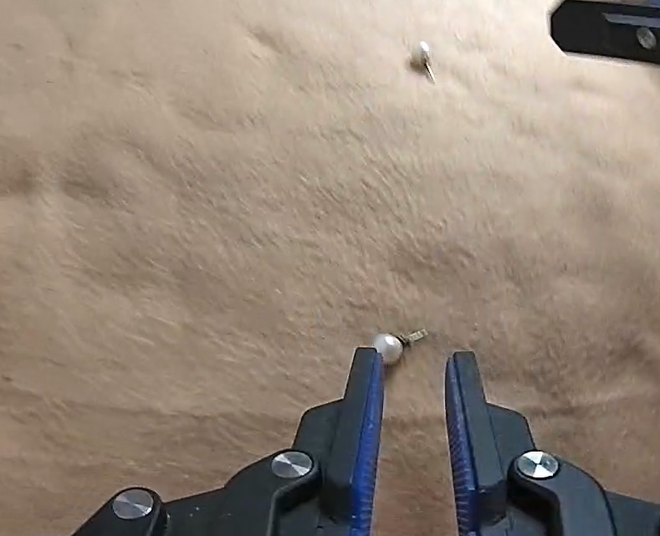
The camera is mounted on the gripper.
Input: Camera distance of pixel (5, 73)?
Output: 0.183 m.
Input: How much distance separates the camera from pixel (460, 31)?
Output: 0.230 m.
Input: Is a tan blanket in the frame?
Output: Yes.
